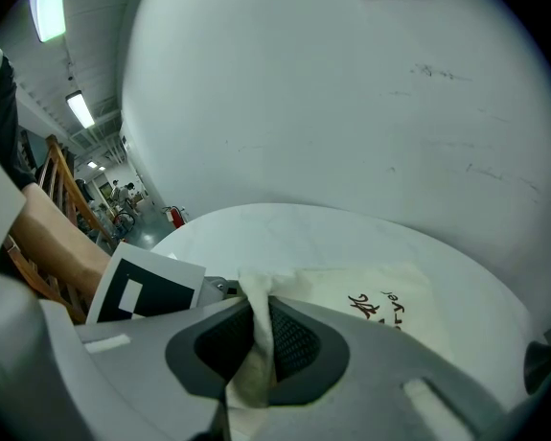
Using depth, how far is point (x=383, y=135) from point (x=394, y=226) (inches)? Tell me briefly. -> The Euclidean distance from point (x=383, y=135) to point (x=394, y=226) measures 7.7 in.
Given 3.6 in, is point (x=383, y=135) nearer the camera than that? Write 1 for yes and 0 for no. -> 0
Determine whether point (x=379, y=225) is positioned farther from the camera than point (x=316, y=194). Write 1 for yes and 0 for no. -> 0
